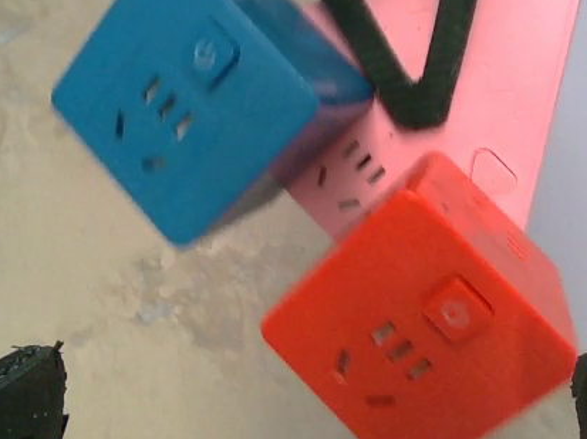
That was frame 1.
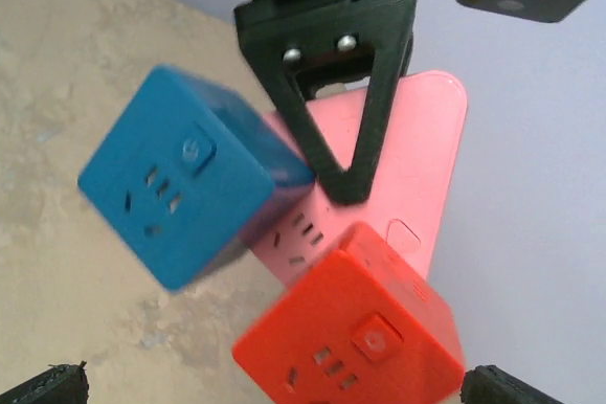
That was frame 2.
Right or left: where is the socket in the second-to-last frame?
right
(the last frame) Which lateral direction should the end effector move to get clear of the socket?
left
